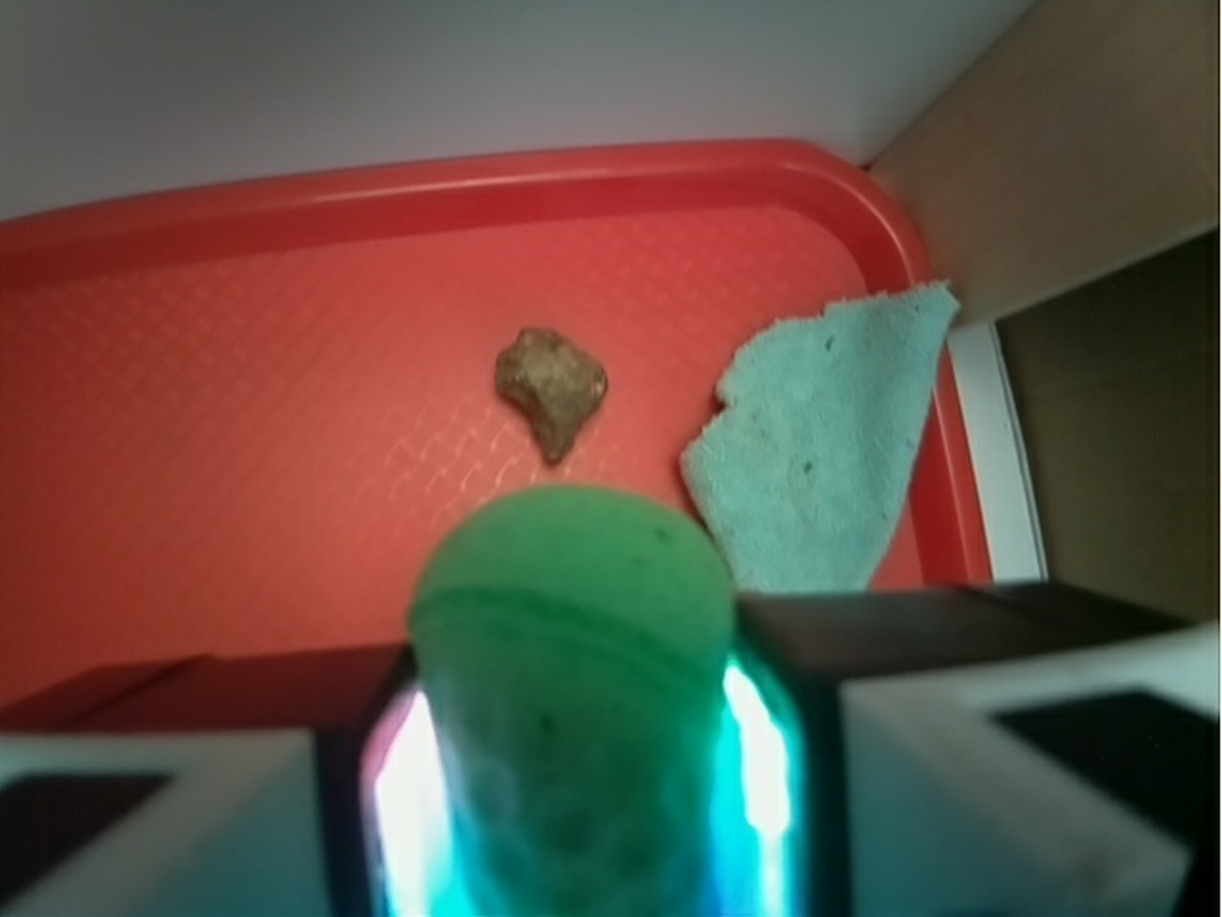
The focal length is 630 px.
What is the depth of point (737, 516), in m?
0.20
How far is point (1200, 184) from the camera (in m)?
0.13
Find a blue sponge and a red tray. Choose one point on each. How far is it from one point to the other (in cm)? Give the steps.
Blue sponge: pixel (795, 476), depth ≈ 20.9 cm
Red tray: pixel (252, 415), depth ≈ 20.2 cm
Offset across the image ≈ 17.9 cm
Depth offset = 20.9 - 20.2 = 0.7 cm
Straight-line distance = √(offset across the image² + depth offset²) = √(17.9² + 0.7²) = 17.9 cm
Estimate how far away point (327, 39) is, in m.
0.15
